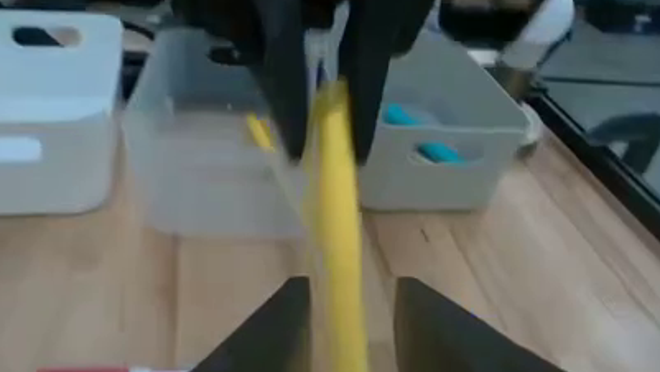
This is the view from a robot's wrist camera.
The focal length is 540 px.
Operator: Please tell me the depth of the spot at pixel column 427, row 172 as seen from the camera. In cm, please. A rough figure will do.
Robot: I'd say 41 centimeters.
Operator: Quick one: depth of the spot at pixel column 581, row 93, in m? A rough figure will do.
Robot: Approximately 2.91 meters.
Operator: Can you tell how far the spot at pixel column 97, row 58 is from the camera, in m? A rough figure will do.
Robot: About 0.48 meters from the camera.
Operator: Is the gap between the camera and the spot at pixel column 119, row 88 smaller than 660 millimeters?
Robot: yes
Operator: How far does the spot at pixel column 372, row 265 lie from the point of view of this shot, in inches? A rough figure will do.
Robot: 15 inches from the camera.
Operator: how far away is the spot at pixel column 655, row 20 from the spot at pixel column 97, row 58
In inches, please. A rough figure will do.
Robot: Estimated: 167 inches.
